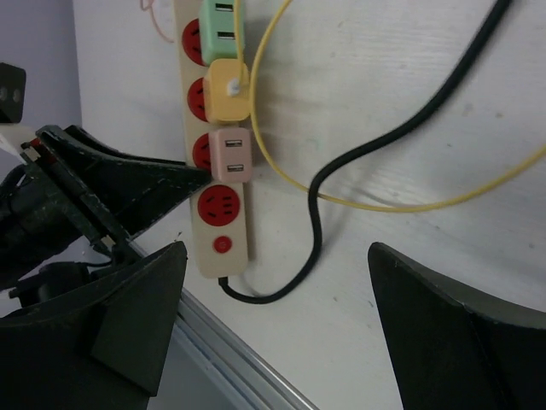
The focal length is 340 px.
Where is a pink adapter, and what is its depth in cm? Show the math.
Location: (230, 154)
Opposite edges: (229, 128), (231, 183)
Apparent span = √((231 - 229)² + (183 - 128)²) = 55 px
Real span ≈ 3.9 cm
Depth = focal length × real span / apparent span = 340 × 3.9 / 55 = 24.1 cm
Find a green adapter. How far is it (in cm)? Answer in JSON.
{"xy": [220, 21], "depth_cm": 22.6}
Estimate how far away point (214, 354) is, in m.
0.407
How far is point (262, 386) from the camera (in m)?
0.349
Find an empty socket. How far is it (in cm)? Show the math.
Location: (219, 205)
Opposite edges: (201, 196), (237, 215)
Apparent span = √((237 - 201)² + (215 - 196)²) = 41 px
Real span ≈ 3.6 cm
Depth = focal length × real span / apparent span = 340 × 3.6 / 41 = 29.9 cm
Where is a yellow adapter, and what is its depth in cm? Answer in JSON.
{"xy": [229, 88], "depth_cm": 23.5}
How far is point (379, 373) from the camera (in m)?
0.247
